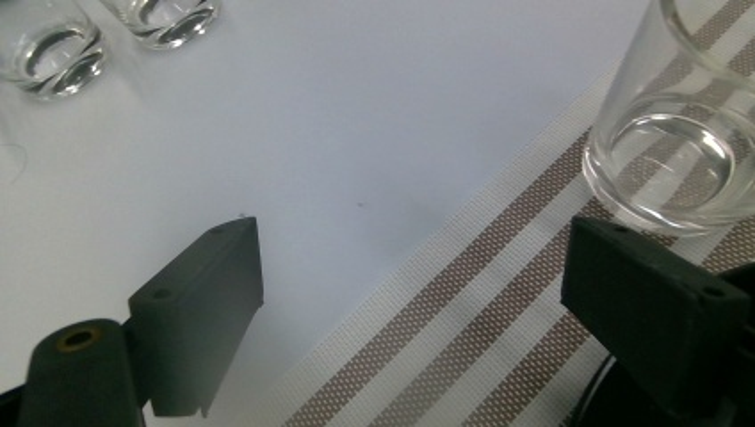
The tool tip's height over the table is 6 cm.
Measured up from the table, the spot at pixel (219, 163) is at 0 cm.
